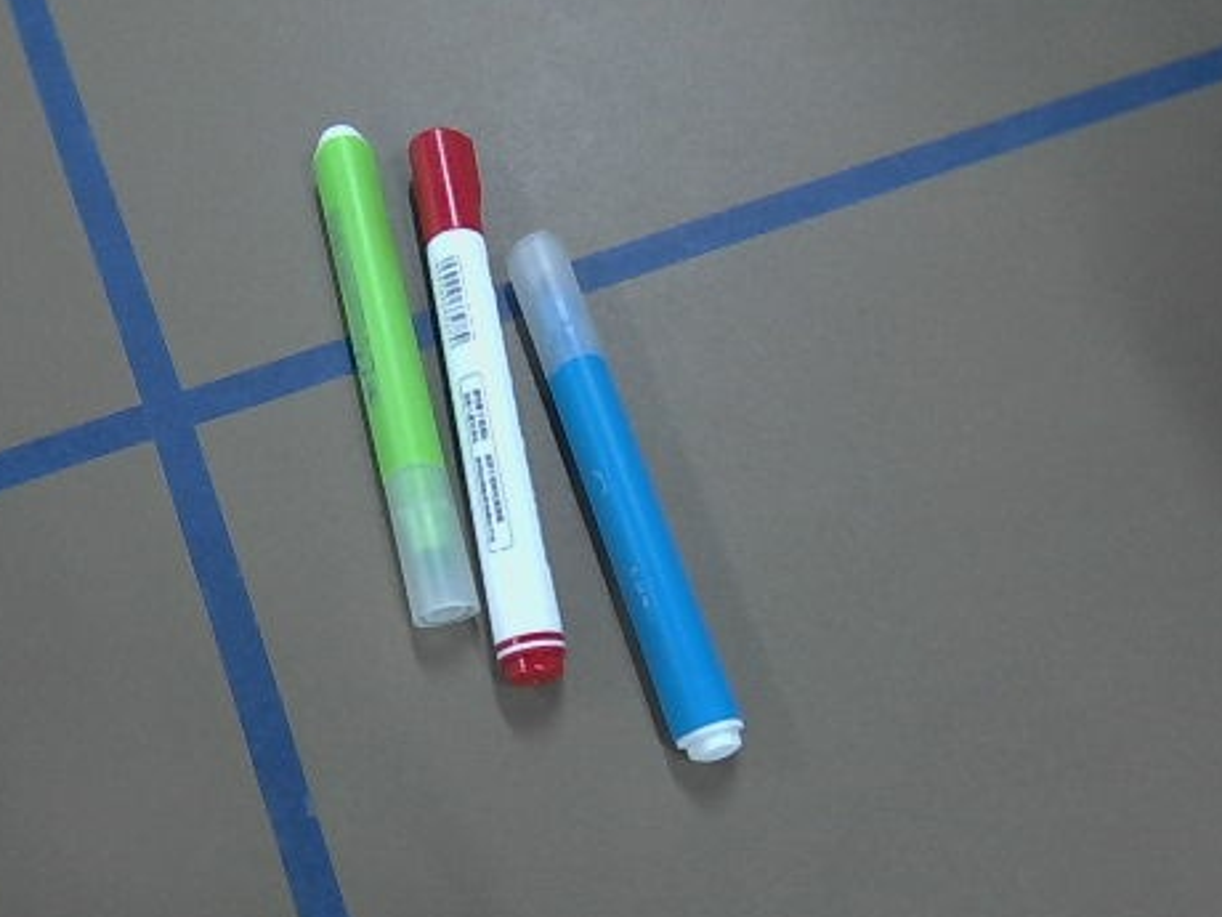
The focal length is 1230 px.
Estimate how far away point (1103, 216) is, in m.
0.32
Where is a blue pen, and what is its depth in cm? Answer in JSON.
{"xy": [699, 705], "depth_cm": 26.4}
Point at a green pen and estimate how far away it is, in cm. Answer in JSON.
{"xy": [344, 166], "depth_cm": 31.0}
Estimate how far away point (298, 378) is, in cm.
30.5
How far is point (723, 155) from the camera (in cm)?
32.6
